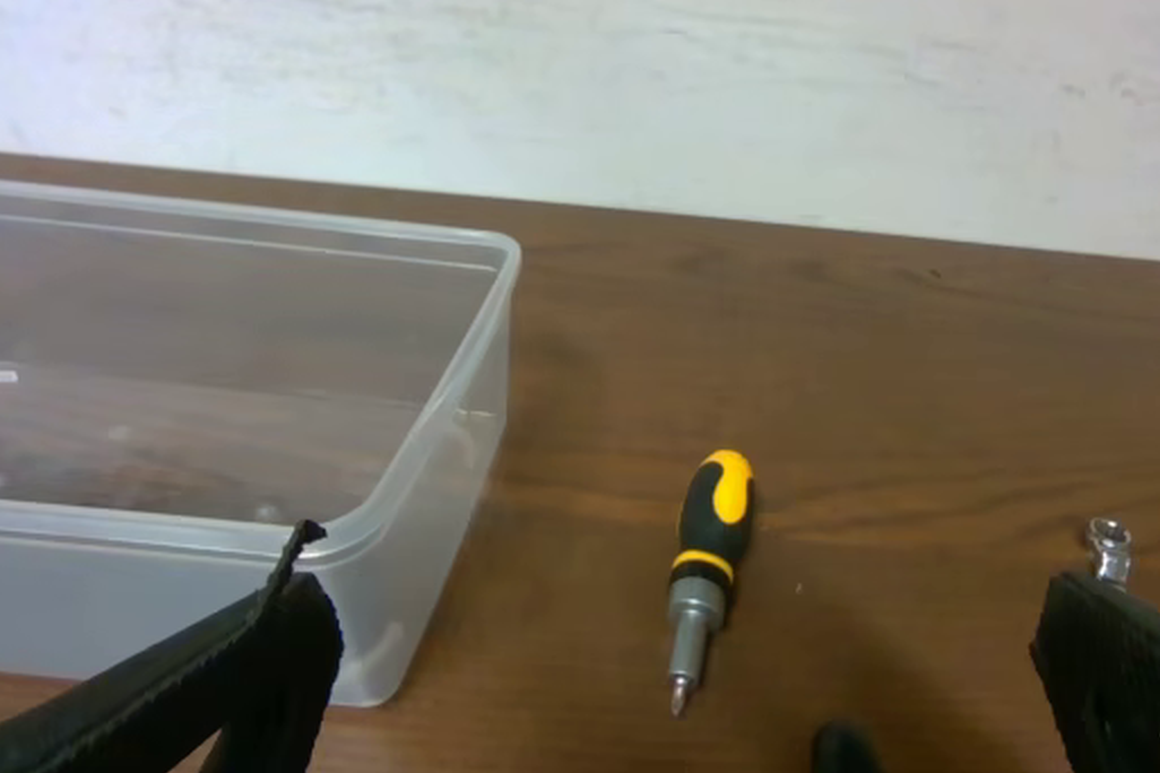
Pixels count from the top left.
Width-wise, the yellow-and-black screwdriver handle comes in at 3 centimeters.
